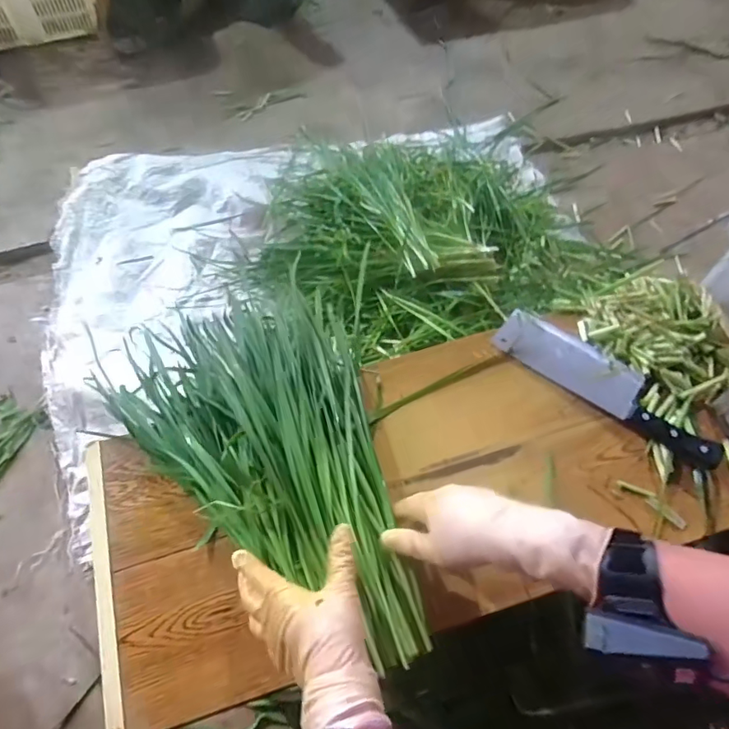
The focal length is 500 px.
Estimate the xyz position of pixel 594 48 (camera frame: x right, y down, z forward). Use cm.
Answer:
(68.8, -95.0, 152.4)

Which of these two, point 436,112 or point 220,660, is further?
point 436,112

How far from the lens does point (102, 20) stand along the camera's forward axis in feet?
4.651

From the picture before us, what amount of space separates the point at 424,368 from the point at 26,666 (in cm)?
69.5

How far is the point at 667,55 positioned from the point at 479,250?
128.5 cm

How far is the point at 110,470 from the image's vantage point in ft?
1.885

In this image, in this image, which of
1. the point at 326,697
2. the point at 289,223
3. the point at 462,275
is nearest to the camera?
the point at 326,697

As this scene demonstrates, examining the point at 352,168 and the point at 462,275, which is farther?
the point at 352,168

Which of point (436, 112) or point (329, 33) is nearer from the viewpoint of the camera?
point (436, 112)

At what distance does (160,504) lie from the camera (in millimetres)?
559

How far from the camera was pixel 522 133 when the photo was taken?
1.286 meters

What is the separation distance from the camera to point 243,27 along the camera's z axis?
59.46 inches

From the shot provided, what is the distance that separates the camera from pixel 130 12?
61.36 inches

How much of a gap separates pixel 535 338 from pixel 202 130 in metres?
1.039

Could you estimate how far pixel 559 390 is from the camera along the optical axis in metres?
0.639

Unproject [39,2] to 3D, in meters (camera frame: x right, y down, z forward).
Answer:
(-0.924, -1.029, 1.364)

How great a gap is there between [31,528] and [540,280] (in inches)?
40.55

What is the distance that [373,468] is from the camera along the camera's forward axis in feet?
1.811

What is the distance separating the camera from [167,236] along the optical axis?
1.086 metres

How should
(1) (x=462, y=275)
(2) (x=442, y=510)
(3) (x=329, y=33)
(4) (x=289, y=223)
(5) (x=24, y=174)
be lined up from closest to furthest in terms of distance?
(2) (x=442, y=510) → (1) (x=462, y=275) → (4) (x=289, y=223) → (5) (x=24, y=174) → (3) (x=329, y=33)

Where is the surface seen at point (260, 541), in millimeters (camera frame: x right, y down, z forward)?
(-104, 176, 496)

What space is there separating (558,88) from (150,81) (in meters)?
1.154

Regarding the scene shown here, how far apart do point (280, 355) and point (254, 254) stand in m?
0.502
